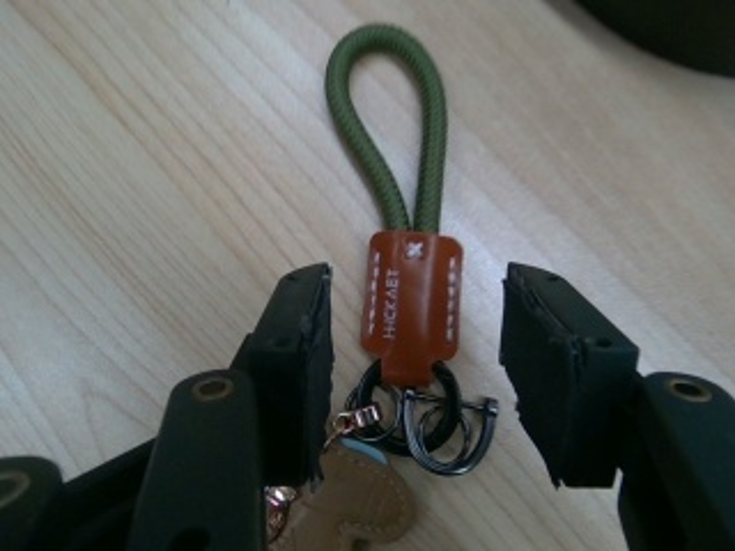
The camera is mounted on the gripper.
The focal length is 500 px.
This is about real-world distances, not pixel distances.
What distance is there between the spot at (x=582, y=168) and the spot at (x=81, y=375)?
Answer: Approximately 15.4 cm
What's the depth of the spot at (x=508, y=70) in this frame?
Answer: Approximately 14.7 cm
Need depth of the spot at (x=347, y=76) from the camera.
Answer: Approximately 14.7 cm
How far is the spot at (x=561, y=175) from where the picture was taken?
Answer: Approximately 14.3 cm
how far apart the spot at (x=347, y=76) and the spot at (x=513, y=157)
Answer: Approximately 5.4 cm
